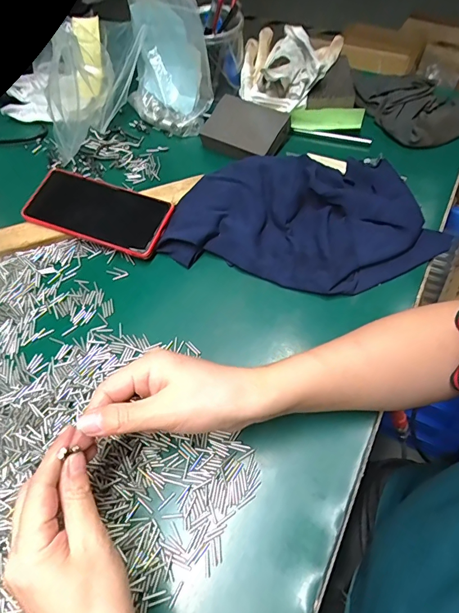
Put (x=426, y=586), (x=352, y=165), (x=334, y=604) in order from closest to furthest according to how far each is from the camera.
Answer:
(x=426, y=586) → (x=334, y=604) → (x=352, y=165)

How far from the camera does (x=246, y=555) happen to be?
292 mm

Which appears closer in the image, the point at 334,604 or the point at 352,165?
the point at 334,604

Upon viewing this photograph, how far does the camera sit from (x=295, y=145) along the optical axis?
0.536 meters

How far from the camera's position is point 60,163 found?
521 millimetres

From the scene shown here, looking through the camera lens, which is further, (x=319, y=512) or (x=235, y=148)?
(x=235, y=148)

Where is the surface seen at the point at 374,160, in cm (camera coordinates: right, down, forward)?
(17.6, -17.7, 47.2)

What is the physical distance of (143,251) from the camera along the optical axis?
0.420 m

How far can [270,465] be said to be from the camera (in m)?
0.322

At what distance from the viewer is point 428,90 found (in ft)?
1.742

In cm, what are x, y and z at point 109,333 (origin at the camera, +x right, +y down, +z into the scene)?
(-12.1, 2.7, 39.3)

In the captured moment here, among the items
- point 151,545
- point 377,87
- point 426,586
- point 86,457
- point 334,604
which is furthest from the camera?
point 377,87

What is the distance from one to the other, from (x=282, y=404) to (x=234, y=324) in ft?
0.430

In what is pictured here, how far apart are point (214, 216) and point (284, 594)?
34.1 cm

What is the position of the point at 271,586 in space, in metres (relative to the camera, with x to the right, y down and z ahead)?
(0.030, 0.202, 0.281)

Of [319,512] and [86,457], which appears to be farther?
[319,512]

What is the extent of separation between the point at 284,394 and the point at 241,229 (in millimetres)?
210

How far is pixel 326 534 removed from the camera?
294mm

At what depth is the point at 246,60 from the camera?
55.0 centimetres

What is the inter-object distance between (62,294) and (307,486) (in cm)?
30.9

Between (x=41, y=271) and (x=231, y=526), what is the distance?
0.323 metres

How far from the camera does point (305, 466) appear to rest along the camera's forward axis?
32.0 cm

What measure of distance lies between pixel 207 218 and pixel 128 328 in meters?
0.144
